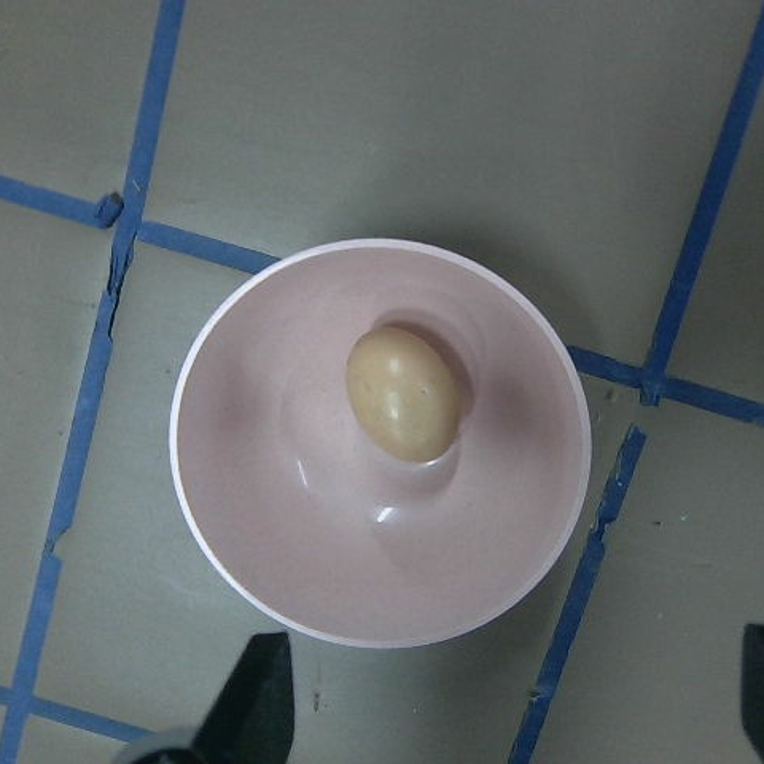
Along the gripper's own axes, the egg is offset from the fingertips by 32 mm left, 43 mm up and 126 mm forward.
